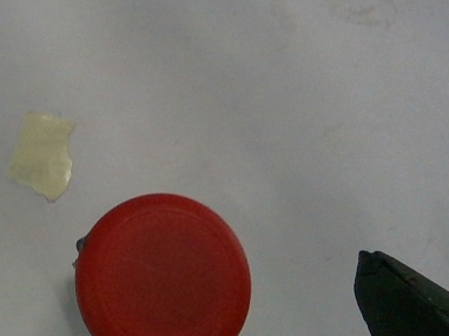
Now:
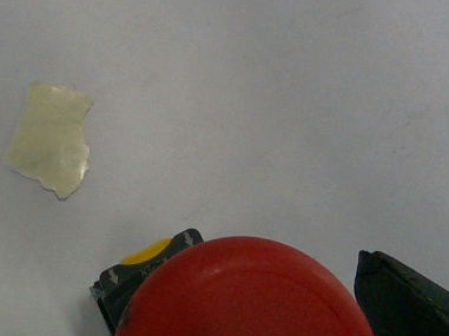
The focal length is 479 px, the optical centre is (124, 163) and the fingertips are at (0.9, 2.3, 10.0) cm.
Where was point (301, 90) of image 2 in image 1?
[238, 112]
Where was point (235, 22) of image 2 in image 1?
[185, 62]
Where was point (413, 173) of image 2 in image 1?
[329, 174]
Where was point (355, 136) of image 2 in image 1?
[282, 146]
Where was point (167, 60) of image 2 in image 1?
[132, 92]
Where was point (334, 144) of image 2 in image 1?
[266, 153]
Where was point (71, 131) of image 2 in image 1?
[57, 148]
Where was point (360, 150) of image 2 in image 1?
[287, 157]
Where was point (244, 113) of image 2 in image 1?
[194, 131]
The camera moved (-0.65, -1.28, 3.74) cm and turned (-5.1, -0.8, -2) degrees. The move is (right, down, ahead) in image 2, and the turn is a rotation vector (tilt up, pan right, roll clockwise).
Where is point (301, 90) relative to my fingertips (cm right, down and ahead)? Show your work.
Same point in image 1: (238, 112)
Lens distortion: small
Corrected for the turn = (238, 112) rotated by (5.1, 0.8, 2) degrees = (249, 72)
Parallax in x = 249 - 301 = -52 px
Pixels from centre = 249 - 124 = 125 px
Depth = (focal length × move right - pixels from centre × move ahead) / parallax = (479 × (-0.65) - 125 × 3.74) / (-52) = (-311.35 - 467.5) / (-52) = -778.85 / (-52) = 15.0 cm
Right of the camera = (x - centre x) × depth / focal length = (301 - 124) × 15.0 / 479 = 5.5 cm
Down from the camera = (y - centre y) × depth / focal length = (90 - 163) × 15.0 / 479 = -2.3 cm
Offset = (right, down, depth) - fingertips = (5.5, -2.3, 15.0) - (0.9, 2.3, 10.0) = (4.6, -4.6, 5.0) cm
Between the fingers? no
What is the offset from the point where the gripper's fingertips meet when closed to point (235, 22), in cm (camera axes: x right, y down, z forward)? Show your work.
Same point in image 1: (185, 62)
Lens distortion: small
Corrected for the turn = (185, 62) rotated by (5.1, 0.8, 2) degrees = (198, 19)
Parallax in x = 198 - 235 = -37 px
Pixels from centre = 198 - 124 = 74 px
Depth = (focal length × move right - pixels from centre × move ahead) / parallax = (479 × (-0.65) - 74 × 3.74) / (-37) = (-311.35 - 276.76) / (-37) = -588.11 / (-37) = 15.9 cm
Right of the camera = (x - centre x) × depth / focal length = (235 - 124) × 15.9 / 479 = 3.7 cm
Down from the camera = (y - centre y) × depth / focal length = (22 - 163) × 15.9 / 479 = -4.7 cm
Offset = (right, down, depth) - fingertips = (3.7, -4.7, 15.9) - (0.9, 2.3, 10.0) = (2.8, -7.0, 5.9) cm
Between the fingers? no
